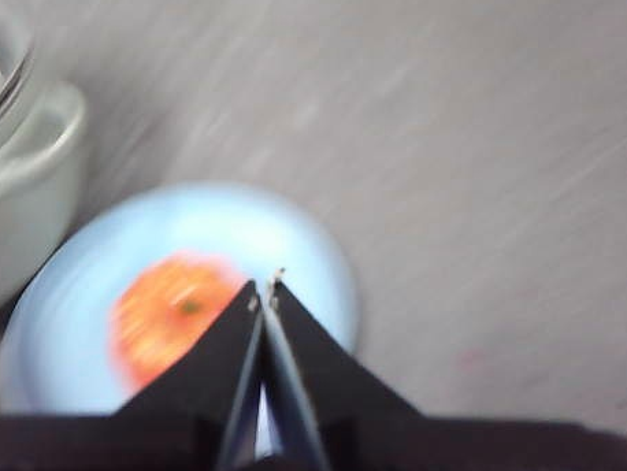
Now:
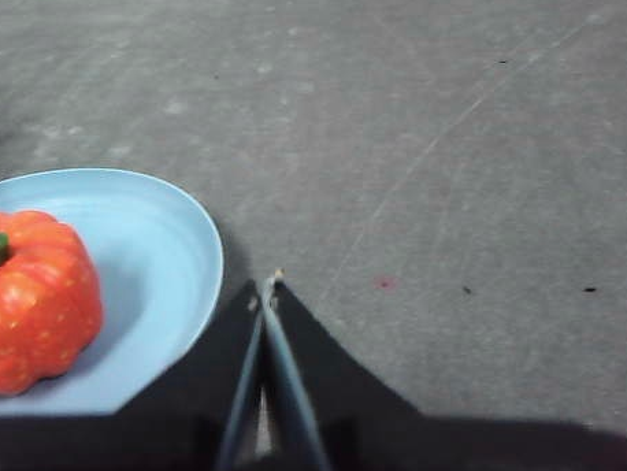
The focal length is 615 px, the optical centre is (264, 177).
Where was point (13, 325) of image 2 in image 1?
hidden
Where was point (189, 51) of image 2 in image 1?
[324, 38]
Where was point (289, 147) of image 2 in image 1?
[414, 181]
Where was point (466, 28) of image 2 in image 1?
[600, 60]
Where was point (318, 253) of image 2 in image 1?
[432, 306]
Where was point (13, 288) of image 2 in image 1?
hidden
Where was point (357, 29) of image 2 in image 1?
[491, 40]
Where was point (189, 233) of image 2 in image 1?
[327, 269]
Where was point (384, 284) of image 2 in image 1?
[485, 349]
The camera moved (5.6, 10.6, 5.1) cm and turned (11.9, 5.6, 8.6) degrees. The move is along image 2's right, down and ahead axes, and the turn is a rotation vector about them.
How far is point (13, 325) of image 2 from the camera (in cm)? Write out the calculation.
In image 1: hidden, so can't triangulate
Estimated depth ≈ 23.8 cm
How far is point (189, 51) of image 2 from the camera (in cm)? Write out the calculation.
In image 1: (324, 38)
Lens distortion: small
Corrected for the turn = (324, 38) rotated by (-11.9, -5.6, -8.6) degrees = (252, 165)
Parallax in y = 165 - 51 = 114 px
Pixels from centre = 165 - 177 = -12 px
Depth = (focal length · move down - pixels from centre · move ahead) / parallax = (615 · 10.6 - (-12) · 5.1) / 114 = (6519 - (-61.2)) / 114 = 6580.2 / 114 = 57.7 cm
